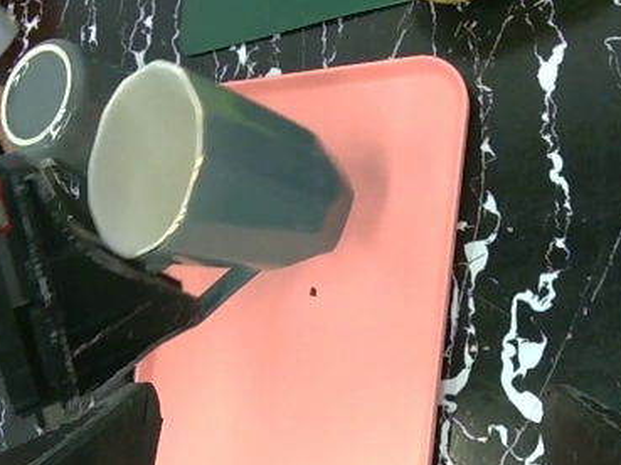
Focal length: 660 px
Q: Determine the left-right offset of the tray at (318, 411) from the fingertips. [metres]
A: Measured left/right from the fingertips, the tray at (318, 411) sits 0.020 metres left.
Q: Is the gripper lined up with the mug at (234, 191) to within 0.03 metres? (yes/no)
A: No.
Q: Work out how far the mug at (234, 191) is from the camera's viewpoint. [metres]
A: In this image, the depth of the mug at (234, 191) is roughly 0.267 metres.
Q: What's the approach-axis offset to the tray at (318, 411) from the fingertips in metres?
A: The approach-axis offset between the TCP and the tray at (318, 411) is 0.130 metres.
